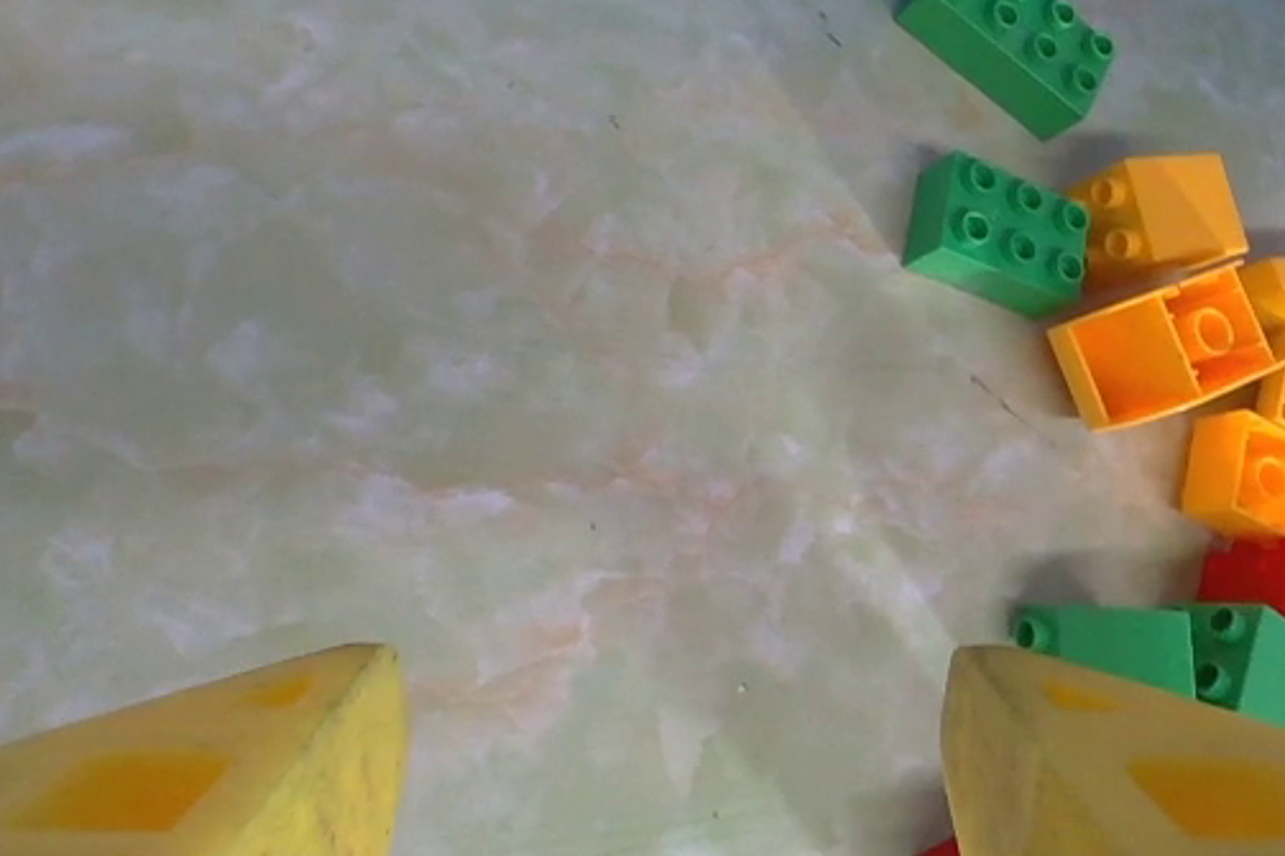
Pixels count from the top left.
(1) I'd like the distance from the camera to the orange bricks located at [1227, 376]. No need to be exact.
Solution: about 27 centimetres
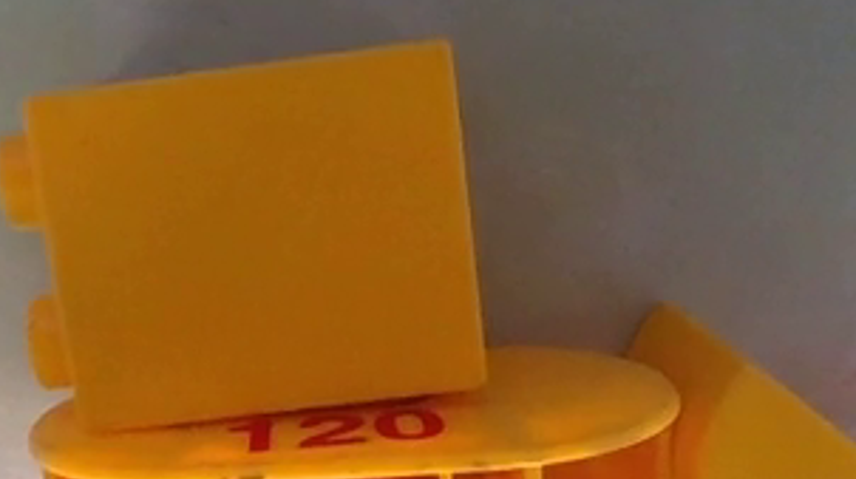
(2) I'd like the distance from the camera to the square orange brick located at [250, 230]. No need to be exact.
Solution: about 10 centimetres
